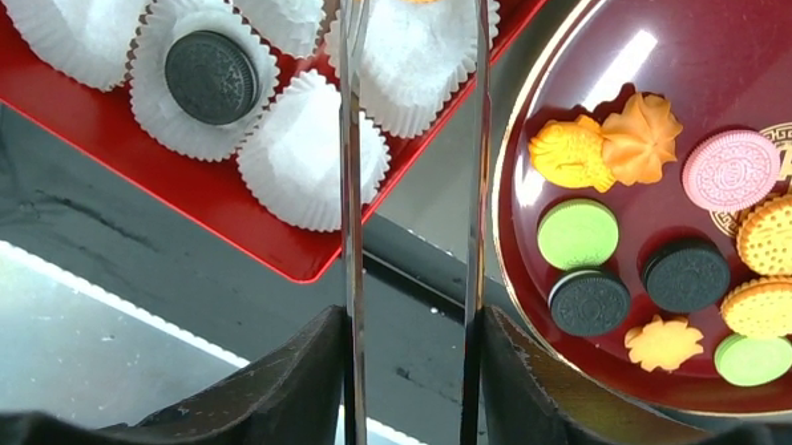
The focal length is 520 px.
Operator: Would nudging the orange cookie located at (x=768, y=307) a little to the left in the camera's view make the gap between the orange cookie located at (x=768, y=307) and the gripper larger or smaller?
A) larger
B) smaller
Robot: B
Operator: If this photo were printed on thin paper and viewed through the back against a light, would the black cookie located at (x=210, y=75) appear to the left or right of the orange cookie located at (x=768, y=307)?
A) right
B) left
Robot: A
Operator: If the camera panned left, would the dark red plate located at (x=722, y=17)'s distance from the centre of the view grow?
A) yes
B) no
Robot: A
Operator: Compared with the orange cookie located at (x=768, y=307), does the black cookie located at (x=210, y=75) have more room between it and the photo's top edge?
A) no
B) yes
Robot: A
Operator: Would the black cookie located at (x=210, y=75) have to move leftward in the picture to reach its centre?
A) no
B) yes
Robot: A
